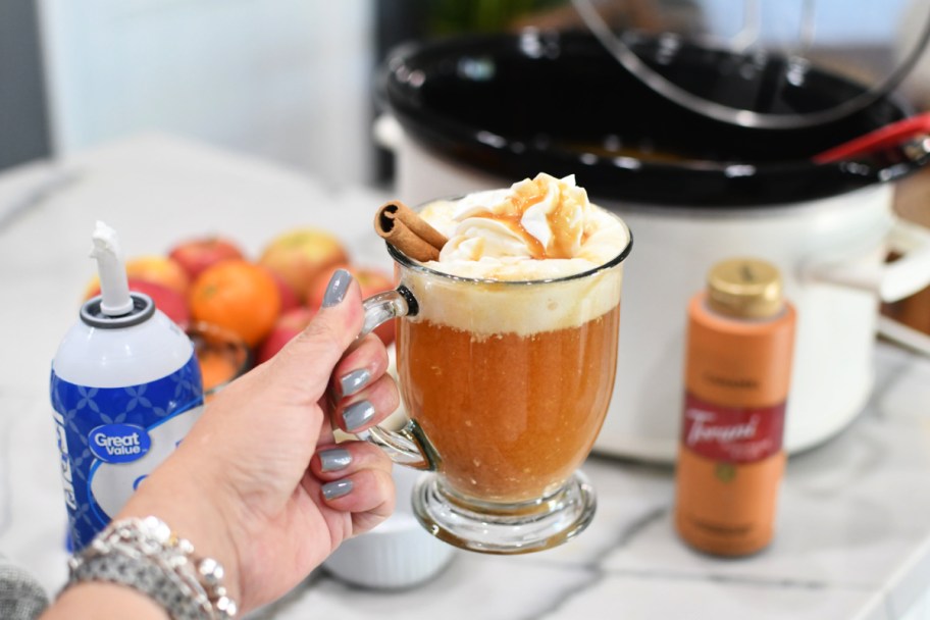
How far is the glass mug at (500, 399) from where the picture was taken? That's 81 cm.
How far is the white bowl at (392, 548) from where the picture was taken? That's 98 cm.
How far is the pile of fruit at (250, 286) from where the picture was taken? That's 116 cm.
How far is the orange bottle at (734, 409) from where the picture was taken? That's 100 cm.
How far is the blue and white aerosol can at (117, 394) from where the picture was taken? That's 89 cm.
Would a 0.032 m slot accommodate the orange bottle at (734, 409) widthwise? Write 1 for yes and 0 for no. 0
